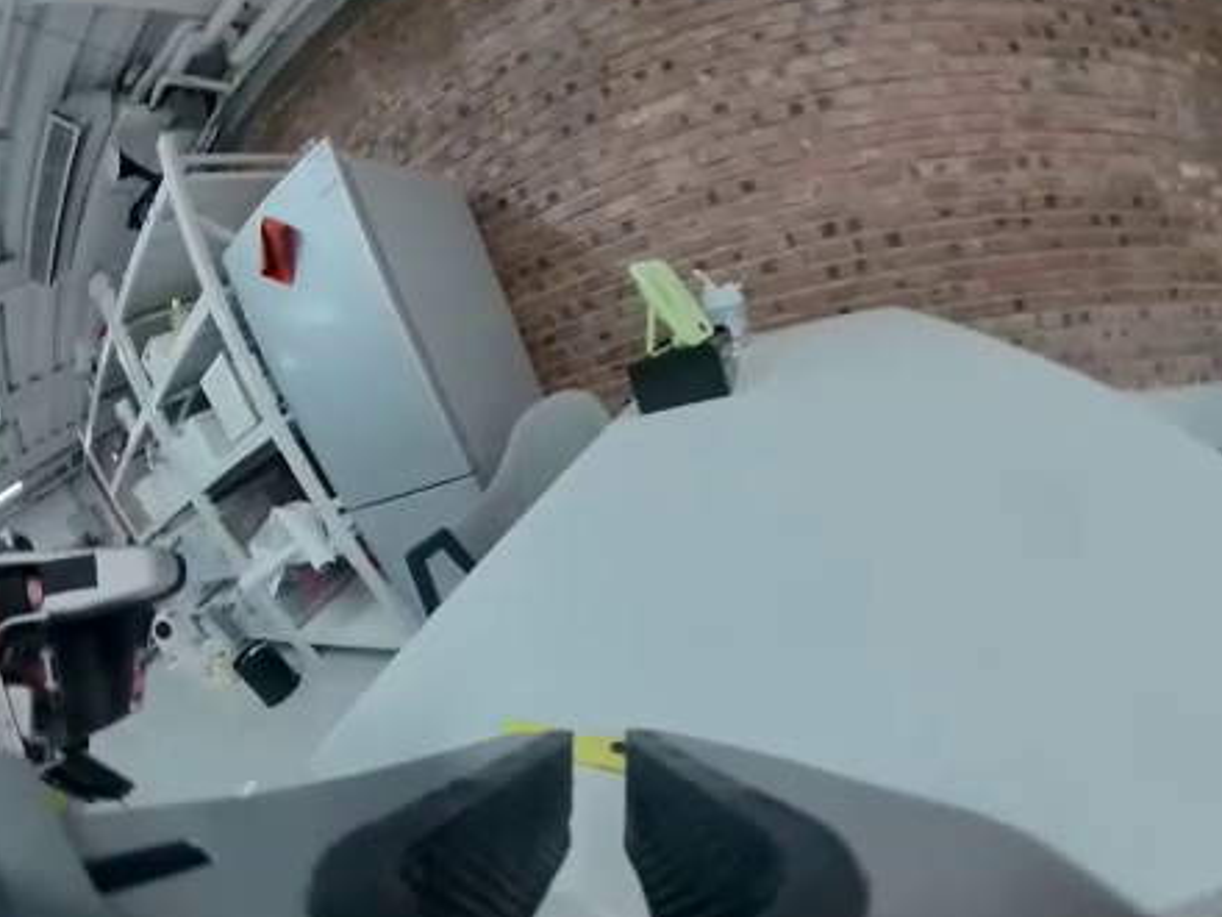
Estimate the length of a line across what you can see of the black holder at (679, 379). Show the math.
Real size ≈ 13.9 cm
Edges: (630, 387), (722, 366)
Size in pixels = sqrt((722 - 630)^2 + (387 - 366)^2) = 94 px
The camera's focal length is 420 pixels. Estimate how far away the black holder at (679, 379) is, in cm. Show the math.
Distance = focal length * real size / size in pixels = 420 * 13.9 / 94 = 62.1 cm
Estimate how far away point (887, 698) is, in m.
0.144
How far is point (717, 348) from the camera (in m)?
0.555
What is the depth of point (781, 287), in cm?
107.5
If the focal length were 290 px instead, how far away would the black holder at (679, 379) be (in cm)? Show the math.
Distance = focal length * real size / size in pixels = 290 * 13.9 / 94 = 42.9 cm
